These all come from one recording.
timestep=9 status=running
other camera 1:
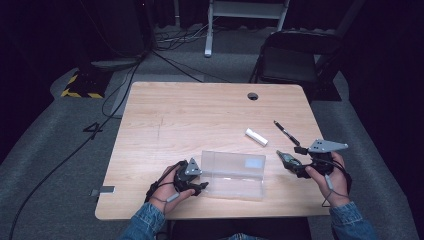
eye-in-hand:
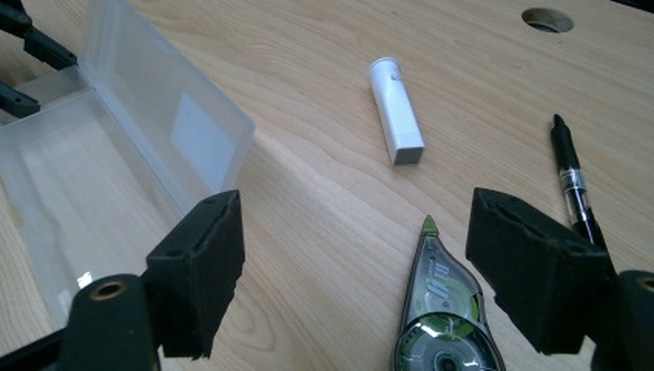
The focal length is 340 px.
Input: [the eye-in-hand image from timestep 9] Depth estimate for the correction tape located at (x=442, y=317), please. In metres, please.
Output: Around 0.159 m.
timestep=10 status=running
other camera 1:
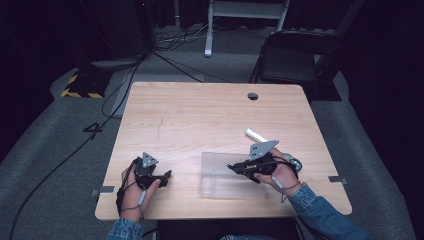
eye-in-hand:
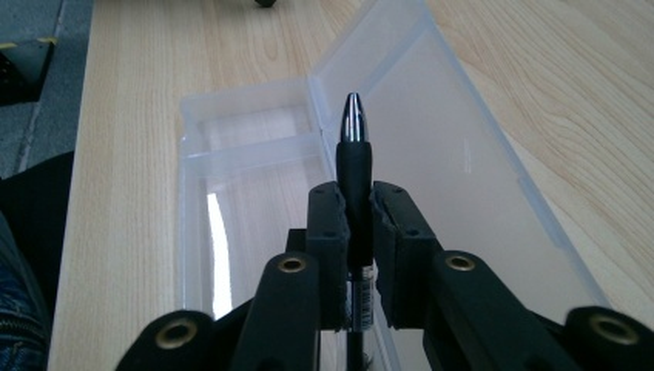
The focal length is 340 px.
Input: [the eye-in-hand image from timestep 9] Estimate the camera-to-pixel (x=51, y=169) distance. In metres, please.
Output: The depth is 0.231 m.
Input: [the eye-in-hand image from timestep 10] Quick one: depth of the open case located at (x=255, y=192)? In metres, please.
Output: Close to 0.175 m.
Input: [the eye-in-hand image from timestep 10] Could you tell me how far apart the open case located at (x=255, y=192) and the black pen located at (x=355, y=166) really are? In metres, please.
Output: The distance is about 0.092 m.
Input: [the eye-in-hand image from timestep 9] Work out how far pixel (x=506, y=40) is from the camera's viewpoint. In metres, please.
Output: That's 0.321 m.
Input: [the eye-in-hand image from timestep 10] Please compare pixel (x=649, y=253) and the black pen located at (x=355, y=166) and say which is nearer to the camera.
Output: The black pen located at (x=355, y=166) is in front.
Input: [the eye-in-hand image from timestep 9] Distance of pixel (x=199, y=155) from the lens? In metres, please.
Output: Pixel (x=199, y=155) sits about 0.185 m away.
